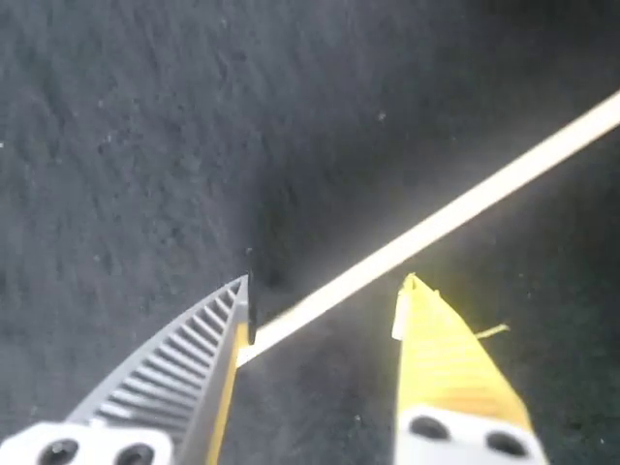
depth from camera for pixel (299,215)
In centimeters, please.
12.6 centimeters

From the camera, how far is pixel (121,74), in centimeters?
12.6 centimeters

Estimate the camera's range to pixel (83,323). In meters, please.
0.141 meters

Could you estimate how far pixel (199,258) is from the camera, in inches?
5.2 inches

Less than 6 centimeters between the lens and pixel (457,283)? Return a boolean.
false

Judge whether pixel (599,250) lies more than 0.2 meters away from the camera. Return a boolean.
false

